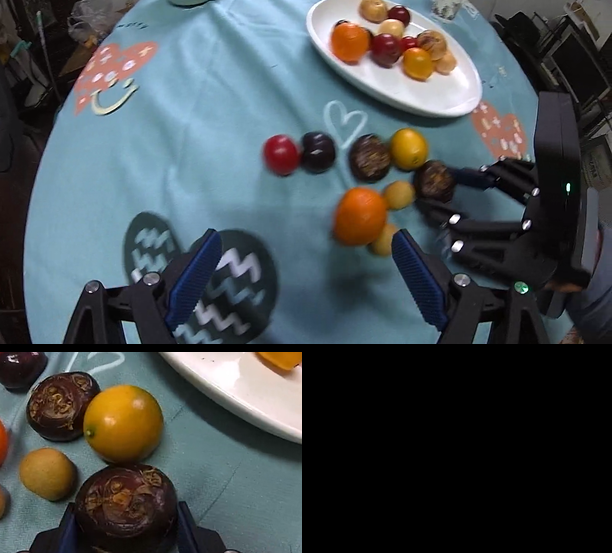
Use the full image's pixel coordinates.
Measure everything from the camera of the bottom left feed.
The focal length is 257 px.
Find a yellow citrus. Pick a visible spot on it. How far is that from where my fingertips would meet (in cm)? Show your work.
Where the fingertips would meet: at (131, 515), depth ≈ 12.9 cm
Yellow citrus: at (122, 424), depth ≈ 11.1 cm
Forward = object depth - fingertip depth = 11.1 - 12.9 = -1.8 cm
Right of the fingertips ≈ -0.4 cm
Down from the fingertips ≈ -4.5 cm
Total distance = √(forward² + right² + down²) = √((-1.8)² + (-0.4)² + (-4.5)²) = 4.9 cm
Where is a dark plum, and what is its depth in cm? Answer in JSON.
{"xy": [20, 363], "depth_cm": 14.4}
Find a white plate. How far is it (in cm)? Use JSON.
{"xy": [278, 406], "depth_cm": 14.4}
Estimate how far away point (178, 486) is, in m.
0.128
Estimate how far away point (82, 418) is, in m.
0.131
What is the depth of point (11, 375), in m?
0.145
